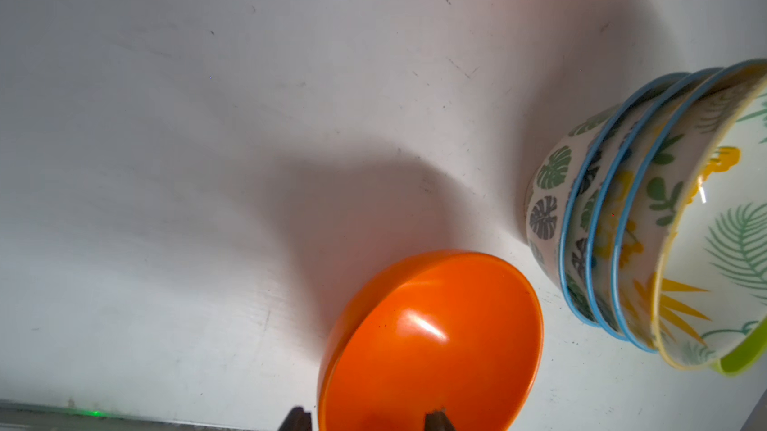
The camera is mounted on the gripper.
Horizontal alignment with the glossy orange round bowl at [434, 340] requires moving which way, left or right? Right
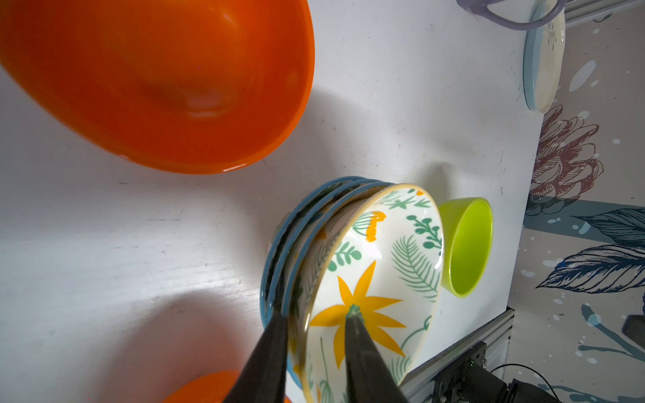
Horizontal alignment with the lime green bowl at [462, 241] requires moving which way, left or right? Right
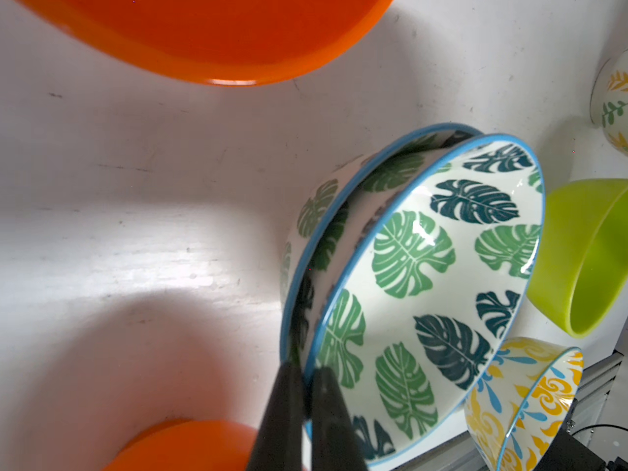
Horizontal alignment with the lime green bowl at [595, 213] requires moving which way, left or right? Right
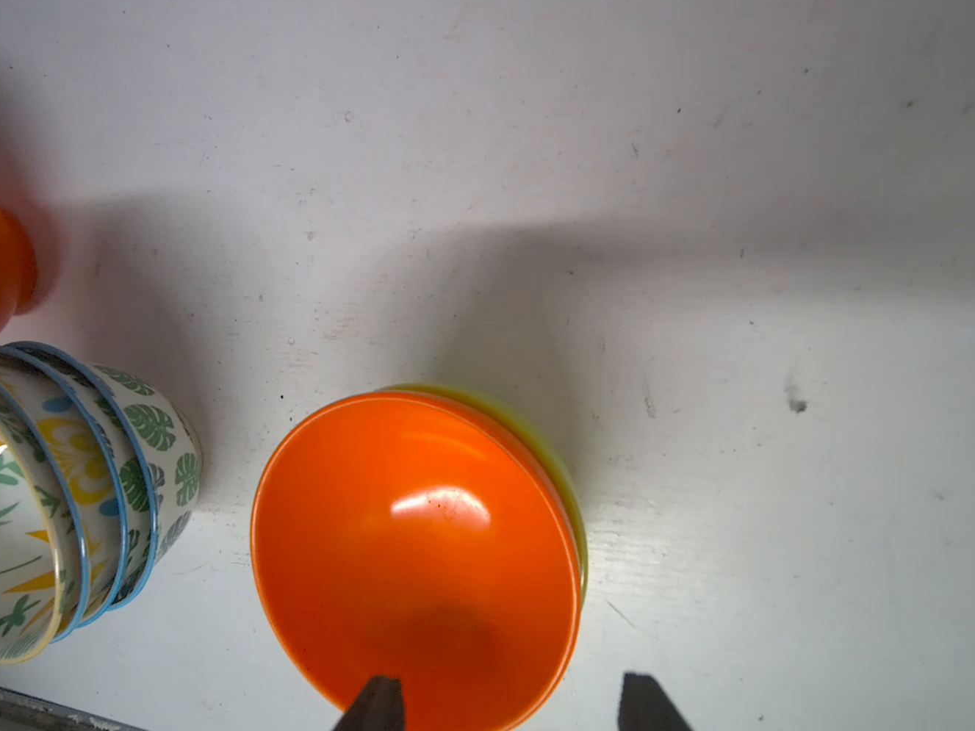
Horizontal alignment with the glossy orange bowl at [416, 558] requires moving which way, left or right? Left
